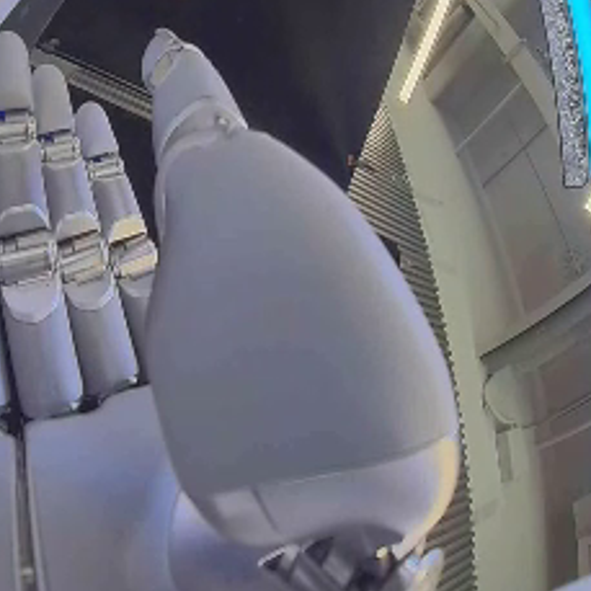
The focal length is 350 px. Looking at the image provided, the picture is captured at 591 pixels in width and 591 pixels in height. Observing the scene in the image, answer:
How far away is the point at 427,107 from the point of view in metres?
2.568

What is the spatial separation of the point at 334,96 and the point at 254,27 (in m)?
0.313

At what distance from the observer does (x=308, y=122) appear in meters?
1.035

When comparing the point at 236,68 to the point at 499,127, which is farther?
the point at 499,127

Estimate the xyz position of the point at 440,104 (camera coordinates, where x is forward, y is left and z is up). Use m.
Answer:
(2.755, -1.313, 1.218)

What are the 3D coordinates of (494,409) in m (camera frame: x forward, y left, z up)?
(1.652, -0.983, -0.486)

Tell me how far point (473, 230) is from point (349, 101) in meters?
1.519

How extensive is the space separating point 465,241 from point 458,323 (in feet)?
1.830

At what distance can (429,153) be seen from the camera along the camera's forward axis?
87.13 inches

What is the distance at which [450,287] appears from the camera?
1.744 metres

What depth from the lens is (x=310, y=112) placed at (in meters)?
1.012

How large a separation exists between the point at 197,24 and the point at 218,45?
7.4cm

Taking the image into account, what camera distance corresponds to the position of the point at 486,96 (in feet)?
7.528

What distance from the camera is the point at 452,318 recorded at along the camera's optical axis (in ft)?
5.464

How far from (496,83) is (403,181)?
1220 mm

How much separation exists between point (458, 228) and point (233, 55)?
5.531ft

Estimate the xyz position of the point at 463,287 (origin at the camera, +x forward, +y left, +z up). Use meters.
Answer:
(1.837, -0.901, -0.007)

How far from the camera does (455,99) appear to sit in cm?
259.7

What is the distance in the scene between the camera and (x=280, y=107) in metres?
0.977
